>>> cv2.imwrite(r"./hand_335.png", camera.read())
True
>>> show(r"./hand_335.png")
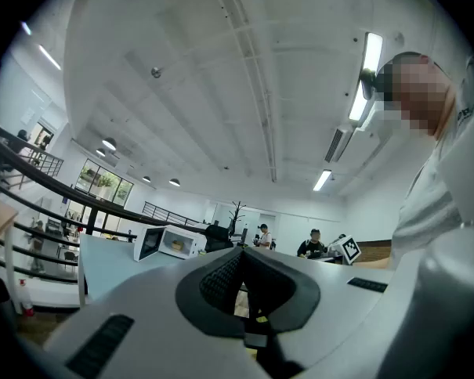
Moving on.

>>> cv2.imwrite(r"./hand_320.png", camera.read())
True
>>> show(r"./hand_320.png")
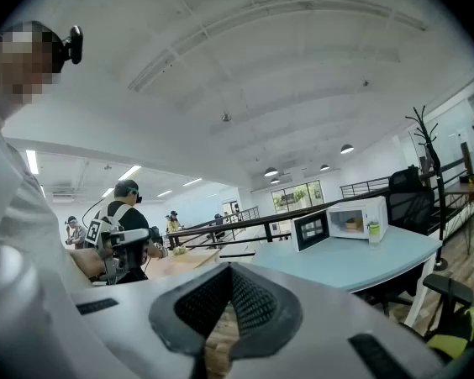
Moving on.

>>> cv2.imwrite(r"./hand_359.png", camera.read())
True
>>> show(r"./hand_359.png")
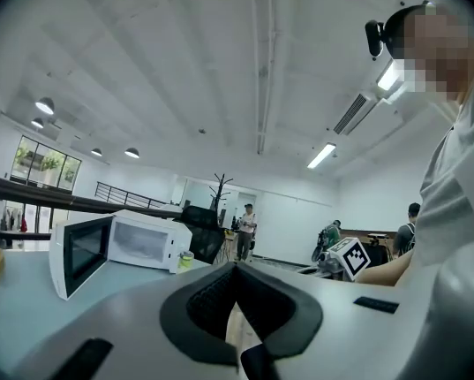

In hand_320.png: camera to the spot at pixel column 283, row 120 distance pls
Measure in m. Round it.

3.9 meters

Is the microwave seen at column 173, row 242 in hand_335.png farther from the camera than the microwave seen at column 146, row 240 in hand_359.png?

Yes

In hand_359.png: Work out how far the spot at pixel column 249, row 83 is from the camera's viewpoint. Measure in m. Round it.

2.3 meters

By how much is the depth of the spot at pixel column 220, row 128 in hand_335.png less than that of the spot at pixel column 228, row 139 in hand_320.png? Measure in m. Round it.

1.2 meters

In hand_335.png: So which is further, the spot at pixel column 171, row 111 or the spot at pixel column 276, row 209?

The spot at pixel column 276, row 209

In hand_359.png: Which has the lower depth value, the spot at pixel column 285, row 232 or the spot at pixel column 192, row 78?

The spot at pixel column 192, row 78

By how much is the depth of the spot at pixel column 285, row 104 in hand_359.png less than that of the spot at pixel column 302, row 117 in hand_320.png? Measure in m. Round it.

1.3 meters

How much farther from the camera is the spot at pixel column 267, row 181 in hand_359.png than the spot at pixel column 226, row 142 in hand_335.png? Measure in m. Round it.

0.8 meters

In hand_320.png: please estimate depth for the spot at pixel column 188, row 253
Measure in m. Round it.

1.4 meters

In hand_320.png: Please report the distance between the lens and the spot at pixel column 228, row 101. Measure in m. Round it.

2.8 meters

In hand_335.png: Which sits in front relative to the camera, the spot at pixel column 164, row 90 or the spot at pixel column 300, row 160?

The spot at pixel column 164, row 90

